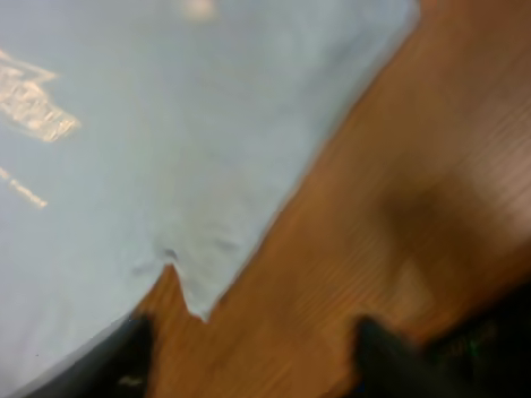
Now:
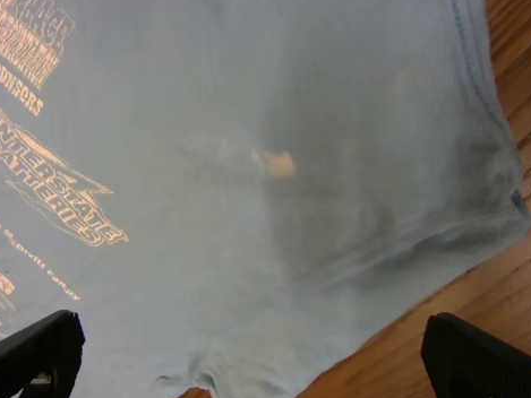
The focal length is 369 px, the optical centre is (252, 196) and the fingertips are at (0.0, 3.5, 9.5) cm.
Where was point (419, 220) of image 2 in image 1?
[326, 31]
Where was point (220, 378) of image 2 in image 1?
[180, 248]
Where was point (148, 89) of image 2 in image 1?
out of view
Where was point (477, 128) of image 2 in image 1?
out of view
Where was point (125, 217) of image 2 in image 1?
[73, 101]
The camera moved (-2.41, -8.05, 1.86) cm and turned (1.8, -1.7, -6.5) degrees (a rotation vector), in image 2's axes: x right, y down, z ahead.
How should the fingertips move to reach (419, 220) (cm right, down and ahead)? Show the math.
Match in image 1: (326, 31)
Lens distortion: small
With the camera's turn undone = (326, 31) rotated by (-1.8, 1.7, 6.5) degrees = (354, 54)
Disparity in y = 54 - 220 = -166 px
Pixels from centre = 54 - 196 = -142 px
Depth = (focal length * move down - pixels from centre * move ahead) / disparity = (369 * (-8.05) - (-142) * 1.86) / (-166) = (-2970.45 - (-264.12)) / (-166) = -2706.33 / (-166) = 16.3 cm
Right of the camera = (x - centre x) * depth / focal length = (419 - 252) * 16.3 / 369 = 7.4 cm
Down from the camera = (y - centre y) * depth / focal length = (220 - 196) * 16.3 / 369 = 1.1 cm
Offset = (right, down, depth) - fingertips = (7.4, 1.1, 16.3) - (0.0, 3.5, 9.5) = (7.4, -2.4, 6.8) cm
Is that point where the fingertips would close? no
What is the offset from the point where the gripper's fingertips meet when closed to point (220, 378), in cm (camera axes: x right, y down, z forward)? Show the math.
Match in image 1: (180, 248)
Lens distortion: small
With the camera's turn undone = (180, 248) rotated by (-1.8, 1.7, 6.5) degrees = (185, 252)
Disparity in y = 252 - 378 = -126 px
Pixels from centre = 252 - 196 = 56 px
Depth = (focal length * move down - pixels from centre * move ahead) / disparity = (369 * (-8.05) - 56 * 1.86) / (-126) = (-2970.45 - 104.16) / (-126) = -3074.61 / (-126) = 24.4 cm
Right of the camera = (x - centre x) * depth / focal length = (220 - 252) * 24.4 / 369 = -2.1 cm
Down from the camera = (y - centre y) * depth / focal length = (378 - 196) * 24.4 / 369 = 12.0 cm
Offset = (right, down, depth) - fingertips = (-2.1, 12.0, 24.4) - (0.0, 3.5, 9.5) = (-2.1, 8.5, 14.9) cm
Is that point where the fingertips would close? no
